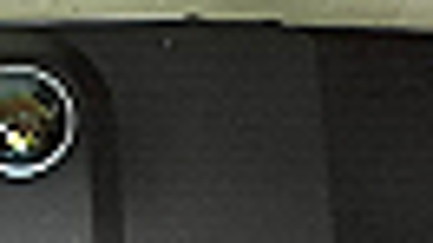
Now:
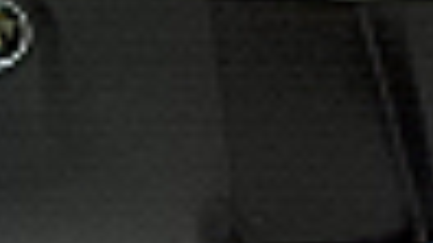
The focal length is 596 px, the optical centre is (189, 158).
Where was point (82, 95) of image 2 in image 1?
[145, 201]
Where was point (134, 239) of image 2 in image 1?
out of view
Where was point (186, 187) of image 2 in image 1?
out of view
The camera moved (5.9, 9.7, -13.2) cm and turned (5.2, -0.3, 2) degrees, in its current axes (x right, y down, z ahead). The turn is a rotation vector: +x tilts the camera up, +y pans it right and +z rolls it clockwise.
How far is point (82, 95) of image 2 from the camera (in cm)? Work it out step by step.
In image 1: (145, 201)
Lens distortion: small
Without the rotation = (145, 201) rotated by (-5.2, 0.3, -2) degrees = (150, 257)
Disparity in y = 257 - 95 = 162 px
Pixels from centre = 257 - 158 = 99 px
Depth = (focal length * move down - pixels from centre * move ahead) / disparity = (596 * 9.7 - 99 * (-13.2)) / 162 = (5781.2 - (-1306.8)) / 162 = 7088 / 162 = 43.8 cm
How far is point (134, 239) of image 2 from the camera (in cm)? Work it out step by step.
In image 1: out of view, so can't triangulate
Depth by eye: about 42.2 cm
